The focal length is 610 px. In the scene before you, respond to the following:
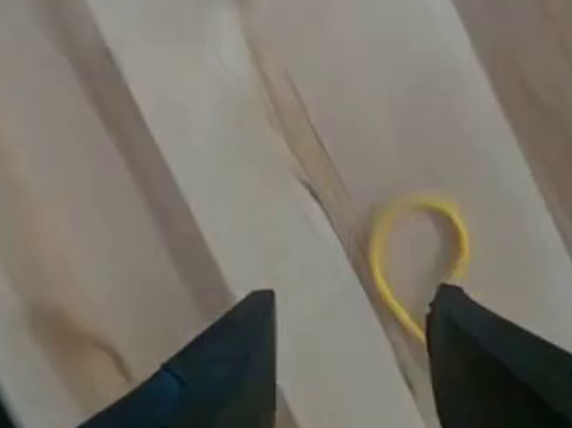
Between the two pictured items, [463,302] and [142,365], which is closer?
[463,302]

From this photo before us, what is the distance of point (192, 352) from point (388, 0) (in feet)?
0.347

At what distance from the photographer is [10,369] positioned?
0.201 metres

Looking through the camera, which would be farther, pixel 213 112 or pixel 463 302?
pixel 213 112

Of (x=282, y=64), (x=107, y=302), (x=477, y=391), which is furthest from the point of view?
(x=107, y=302)

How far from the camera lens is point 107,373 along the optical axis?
191mm

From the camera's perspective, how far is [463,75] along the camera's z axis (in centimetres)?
14.6

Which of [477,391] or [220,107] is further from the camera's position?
[220,107]

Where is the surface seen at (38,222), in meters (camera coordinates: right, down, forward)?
(-0.076, 0.003, 0.187)

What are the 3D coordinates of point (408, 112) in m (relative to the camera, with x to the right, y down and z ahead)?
(0.031, -0.025, 0.151)

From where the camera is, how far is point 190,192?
0.562ft

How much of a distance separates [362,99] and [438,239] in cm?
4.1

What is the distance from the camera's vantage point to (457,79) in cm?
14.6

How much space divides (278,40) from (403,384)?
0.098 metres

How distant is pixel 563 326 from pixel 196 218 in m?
0.101

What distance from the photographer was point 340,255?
0.535 feet

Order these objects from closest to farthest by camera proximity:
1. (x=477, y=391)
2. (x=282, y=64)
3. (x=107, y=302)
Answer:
(x=477, y=391) → (x=282, y=64) → (x=107, y=302)

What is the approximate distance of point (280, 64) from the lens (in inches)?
6.19

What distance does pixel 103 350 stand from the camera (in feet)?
0.623

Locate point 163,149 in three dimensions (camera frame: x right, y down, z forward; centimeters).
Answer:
(-3.4, -1.8, 17.1)

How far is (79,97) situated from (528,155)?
0.405ft

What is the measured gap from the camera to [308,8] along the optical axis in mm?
153

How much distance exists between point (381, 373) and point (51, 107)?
122 mm
